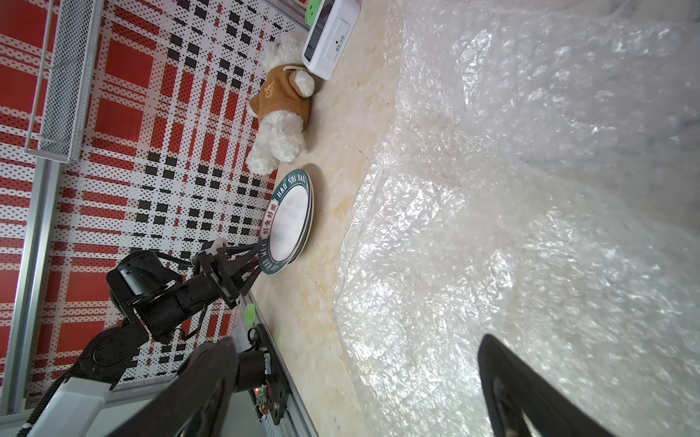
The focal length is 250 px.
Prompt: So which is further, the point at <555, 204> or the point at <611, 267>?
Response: the point at <555, 204>

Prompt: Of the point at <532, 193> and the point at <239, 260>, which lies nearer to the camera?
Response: the point at <532, 193>

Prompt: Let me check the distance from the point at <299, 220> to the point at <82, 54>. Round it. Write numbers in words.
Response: fifty-one centimetres

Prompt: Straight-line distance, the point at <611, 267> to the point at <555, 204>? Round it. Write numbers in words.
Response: four centimetres

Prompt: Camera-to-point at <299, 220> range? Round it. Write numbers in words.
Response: forty-eight centimetres

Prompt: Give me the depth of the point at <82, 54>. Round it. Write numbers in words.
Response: forty-seven centimetres

